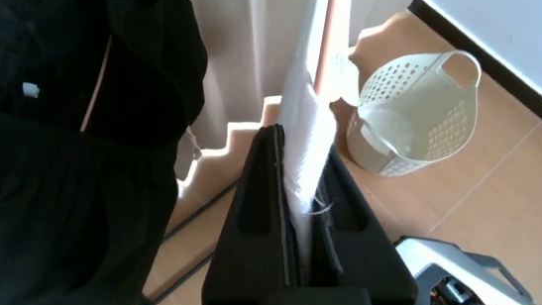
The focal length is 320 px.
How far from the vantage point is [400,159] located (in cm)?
103.9

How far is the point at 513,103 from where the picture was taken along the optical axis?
1425mm

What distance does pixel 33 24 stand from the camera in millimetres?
253

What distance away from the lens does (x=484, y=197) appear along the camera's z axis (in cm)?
127.8

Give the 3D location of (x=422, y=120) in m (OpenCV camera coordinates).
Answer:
(0.611, -0.131, 1.303)

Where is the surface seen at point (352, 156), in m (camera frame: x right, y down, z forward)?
(0.323, 0.016, 1.289)

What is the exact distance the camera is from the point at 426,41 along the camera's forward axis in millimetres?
1482

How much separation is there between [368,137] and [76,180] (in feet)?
3.158

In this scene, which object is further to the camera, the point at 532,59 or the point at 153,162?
the point at 532,59

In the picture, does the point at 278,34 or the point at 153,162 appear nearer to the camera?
the point at 153,162

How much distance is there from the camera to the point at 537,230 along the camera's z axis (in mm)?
1226

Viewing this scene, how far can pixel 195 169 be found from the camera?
1.292 metres

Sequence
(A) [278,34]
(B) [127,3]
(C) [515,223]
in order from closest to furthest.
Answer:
(B) [127,3] → (A) [278,34] → (C) [515,223]

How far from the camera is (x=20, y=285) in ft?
0.819

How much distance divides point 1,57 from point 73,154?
87 mm

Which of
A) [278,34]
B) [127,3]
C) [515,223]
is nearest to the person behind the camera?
[127,3]

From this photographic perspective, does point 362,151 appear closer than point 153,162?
No

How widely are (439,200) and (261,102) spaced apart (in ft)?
2.629

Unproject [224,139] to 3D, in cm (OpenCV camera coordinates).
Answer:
(-18.5, -5.5, 127.5)

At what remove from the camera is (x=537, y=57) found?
4.138 feet

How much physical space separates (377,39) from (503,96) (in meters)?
0.618

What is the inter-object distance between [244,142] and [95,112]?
100.3 centimetres

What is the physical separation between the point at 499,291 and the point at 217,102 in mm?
989
